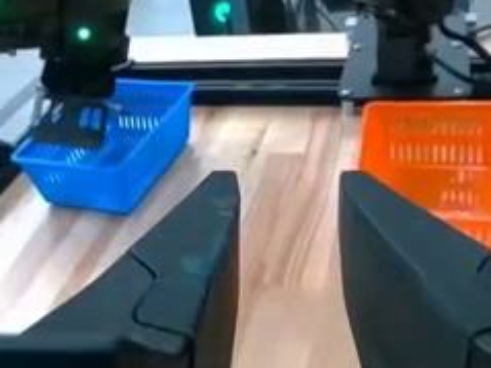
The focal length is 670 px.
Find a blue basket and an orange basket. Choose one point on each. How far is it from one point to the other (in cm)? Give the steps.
Blue basket: pixel (87, 177), depth ≈ 55.1 cm
Orange basket: pixel (438, 144), depth ≈ 55.8 cm
Difference across the image ≈ 29.4 cm
Depth difference = 55.8 − 55.1 = 0.7 cm
Distance = √(difference across the image² + depth difference²) = √(29.4² + 0.7²) = 29.4 cm
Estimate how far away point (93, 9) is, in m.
0.46
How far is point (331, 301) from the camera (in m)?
0.45
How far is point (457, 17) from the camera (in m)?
0.78
